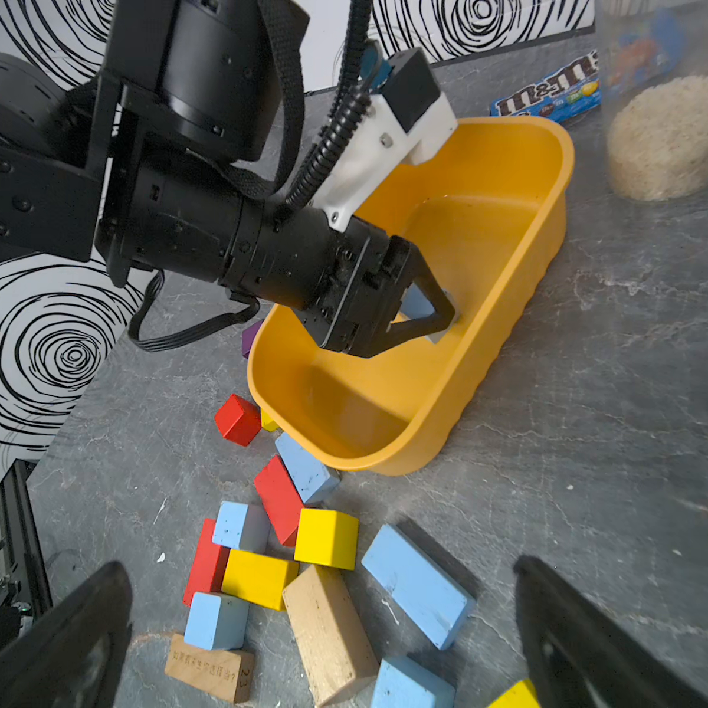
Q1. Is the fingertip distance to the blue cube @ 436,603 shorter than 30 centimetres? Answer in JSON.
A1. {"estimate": true}

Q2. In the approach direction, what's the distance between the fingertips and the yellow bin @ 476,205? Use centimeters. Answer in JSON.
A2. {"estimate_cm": 28.2}

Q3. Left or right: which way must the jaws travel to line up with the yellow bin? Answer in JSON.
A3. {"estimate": "right"}

